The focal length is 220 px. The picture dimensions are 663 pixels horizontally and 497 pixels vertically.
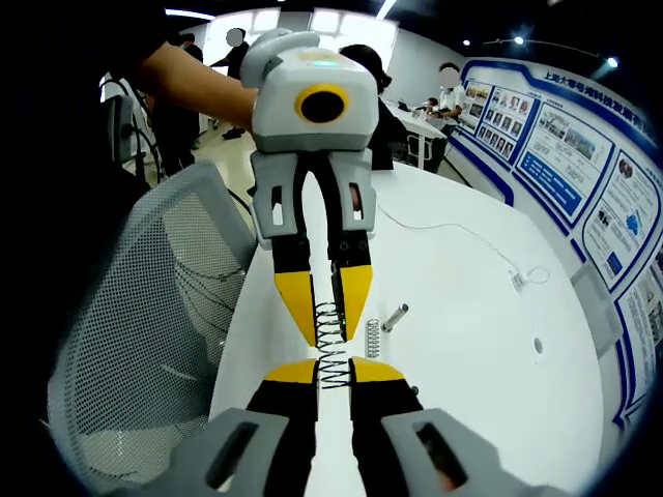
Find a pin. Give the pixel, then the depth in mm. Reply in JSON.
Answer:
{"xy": [394, 316], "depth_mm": 259}

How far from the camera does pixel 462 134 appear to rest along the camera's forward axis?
9.960 feet

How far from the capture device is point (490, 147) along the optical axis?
91.79 inches

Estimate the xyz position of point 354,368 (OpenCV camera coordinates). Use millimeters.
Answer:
(10, 56, 98)

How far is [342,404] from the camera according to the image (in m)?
0.207

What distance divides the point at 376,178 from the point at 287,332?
0.503m

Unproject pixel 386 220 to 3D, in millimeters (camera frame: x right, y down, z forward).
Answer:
(112, -79, 461)

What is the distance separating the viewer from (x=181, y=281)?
0.223 meters

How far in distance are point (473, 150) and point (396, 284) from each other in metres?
3.713

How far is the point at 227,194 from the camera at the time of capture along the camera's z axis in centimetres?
28.1

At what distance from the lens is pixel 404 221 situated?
1.558 feet

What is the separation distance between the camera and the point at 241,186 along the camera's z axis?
1.844 m

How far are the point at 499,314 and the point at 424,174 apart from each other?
56.8cm

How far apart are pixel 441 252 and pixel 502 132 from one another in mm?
3166

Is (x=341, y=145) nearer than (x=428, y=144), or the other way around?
(x=341, y=145)

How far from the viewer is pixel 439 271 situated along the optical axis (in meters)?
0.384

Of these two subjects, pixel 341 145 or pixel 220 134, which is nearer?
pixel 341 145

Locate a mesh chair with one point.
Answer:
(156, 312)

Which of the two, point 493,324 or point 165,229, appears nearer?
point 165,229
